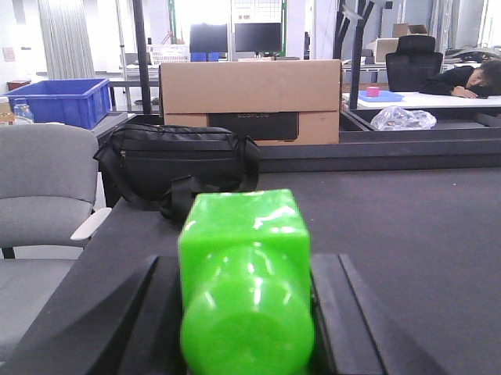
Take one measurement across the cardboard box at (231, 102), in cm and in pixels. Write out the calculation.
Physical size ≈ 44.1 cm
Edge pixels: (162, 102), (339, 102)
Size in pixels = 339 - 162 = 177 px
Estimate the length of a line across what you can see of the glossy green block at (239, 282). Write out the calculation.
Physical size ≈ 2.9 cm
Edge pixels: (181, 283), (309, 281)
Size in pixels = √((309 - 181)² + (283 - 281)²) = 128 px
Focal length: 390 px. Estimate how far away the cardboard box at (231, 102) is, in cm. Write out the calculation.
Depth = focal length × physical size / size in pixels = 390 × 44.1 / 177 = 97.2 cm
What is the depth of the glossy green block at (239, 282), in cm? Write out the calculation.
Depth = focal length × physical size / size in pixels = 390 × 2.9 / 128 = 8.8 cm
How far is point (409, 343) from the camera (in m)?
0.074
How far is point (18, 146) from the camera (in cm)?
121.6
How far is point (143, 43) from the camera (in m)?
1.804
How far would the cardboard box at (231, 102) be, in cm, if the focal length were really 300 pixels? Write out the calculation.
Depth = focal length × physical size / size in pixels = 300 × 44.1 / 177 = 74.7 cm
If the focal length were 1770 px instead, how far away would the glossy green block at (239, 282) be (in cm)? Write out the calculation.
Depth = focal length × physical size / size in pixels = 1770 × 2.9 / 128 = 40.1 cm
